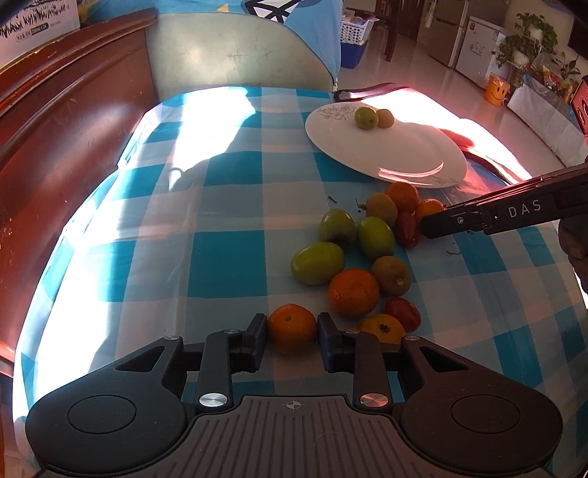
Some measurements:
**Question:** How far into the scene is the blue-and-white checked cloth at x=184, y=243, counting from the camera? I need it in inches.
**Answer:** Around 8 inches

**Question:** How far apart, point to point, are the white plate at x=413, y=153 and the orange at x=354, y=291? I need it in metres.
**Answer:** Around 0.22 metres

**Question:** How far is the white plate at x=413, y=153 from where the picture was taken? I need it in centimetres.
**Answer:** Around 29 centimetres

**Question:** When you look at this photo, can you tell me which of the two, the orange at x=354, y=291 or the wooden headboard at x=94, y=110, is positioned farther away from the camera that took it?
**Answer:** The wooden headboard

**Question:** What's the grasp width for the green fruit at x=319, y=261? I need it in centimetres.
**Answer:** Around 4 centimetres

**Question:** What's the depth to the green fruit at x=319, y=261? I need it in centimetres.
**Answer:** Around 18 centimetres

